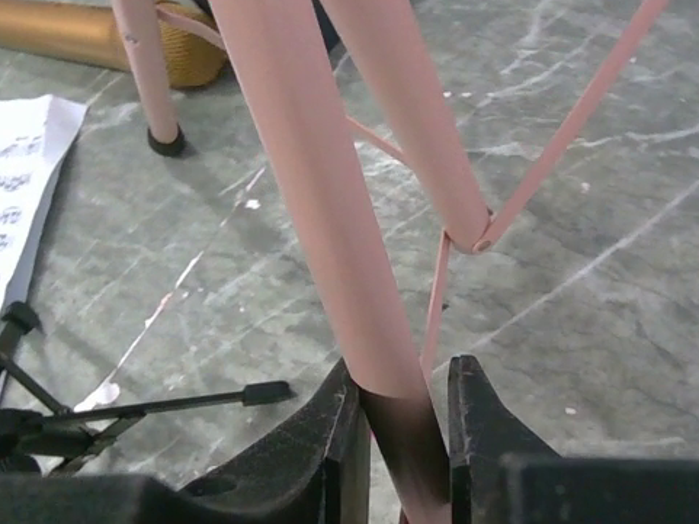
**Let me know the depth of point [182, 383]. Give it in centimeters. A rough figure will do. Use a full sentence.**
The range from the camera to point [182, 383] is 34 cm.

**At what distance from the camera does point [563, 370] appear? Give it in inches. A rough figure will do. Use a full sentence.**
The z-distance from the camera to point [563, 370] is 11 in.

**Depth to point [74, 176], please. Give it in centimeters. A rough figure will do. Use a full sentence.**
Measured from the camera, point [74, 176] is 42 cm away.

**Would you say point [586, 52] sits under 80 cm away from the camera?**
Yep.

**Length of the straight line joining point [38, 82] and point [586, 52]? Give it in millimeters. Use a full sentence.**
A string stretched from point [38, 82] to point [586, 52] would measure 357 mm.

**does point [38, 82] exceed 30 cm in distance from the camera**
Yep.

